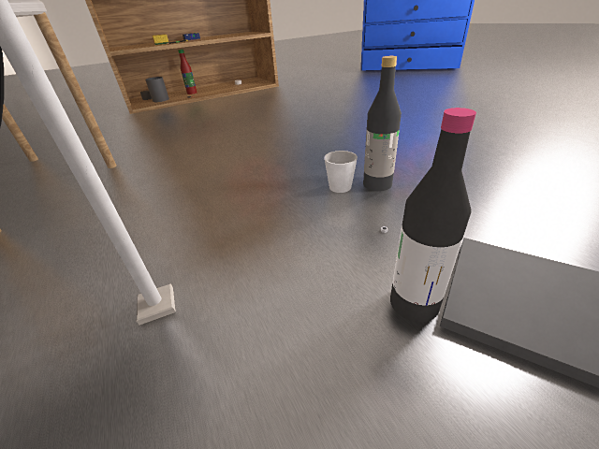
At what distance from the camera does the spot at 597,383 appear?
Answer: Estimated at 14.2 inches.
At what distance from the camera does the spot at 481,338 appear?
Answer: Estimated at 16.4 inches.
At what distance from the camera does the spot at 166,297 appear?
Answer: Estimated at 20.1 inches.
